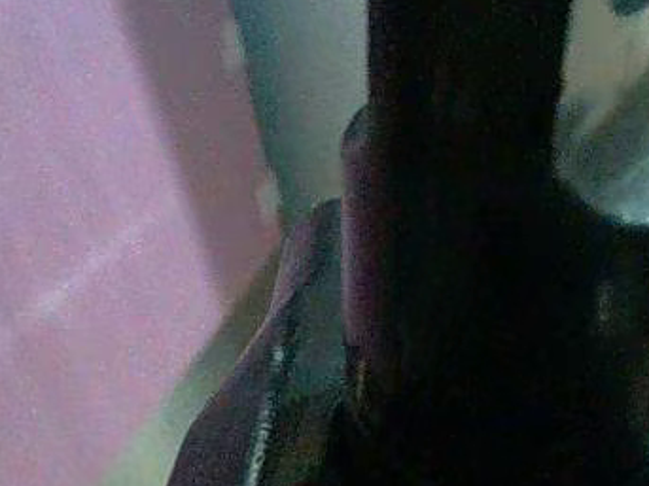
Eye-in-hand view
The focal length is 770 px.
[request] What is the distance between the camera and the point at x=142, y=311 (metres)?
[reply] It's about 0.549 metres away.
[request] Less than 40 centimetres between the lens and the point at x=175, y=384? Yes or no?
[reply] no
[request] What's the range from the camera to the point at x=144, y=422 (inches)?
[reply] It's about 22.2 inches away.
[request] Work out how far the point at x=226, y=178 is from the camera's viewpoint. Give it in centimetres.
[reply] Around 62.7 centimetres.
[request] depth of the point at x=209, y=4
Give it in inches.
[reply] The camera is 22.9 inches from the point at x=209, y=4.
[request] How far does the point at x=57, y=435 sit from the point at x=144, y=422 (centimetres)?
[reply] 8.5 centimetres or so.
